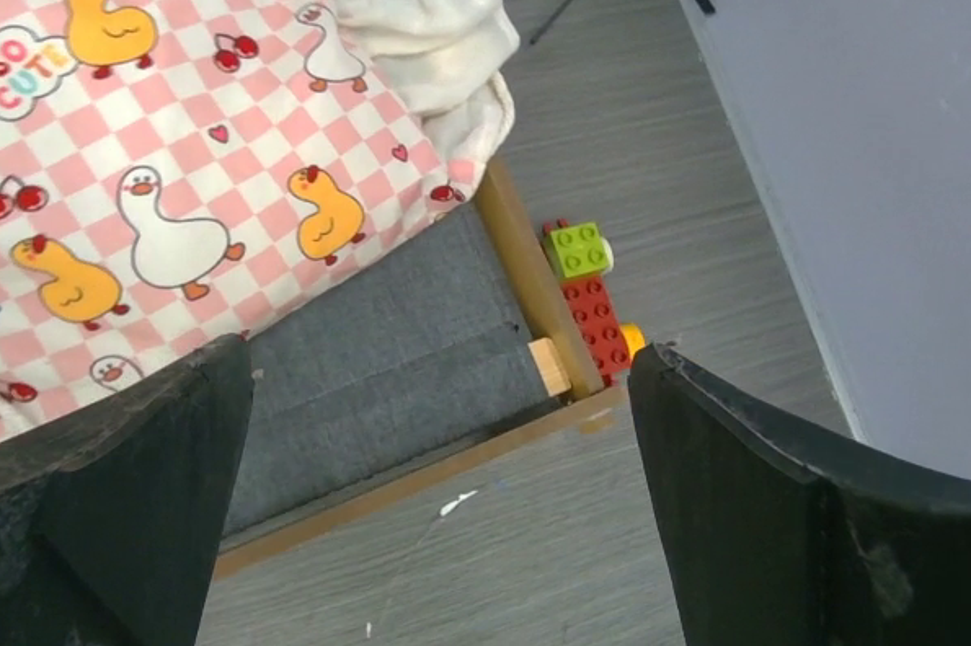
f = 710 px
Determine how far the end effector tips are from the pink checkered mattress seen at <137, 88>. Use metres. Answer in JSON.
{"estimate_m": 0.219}
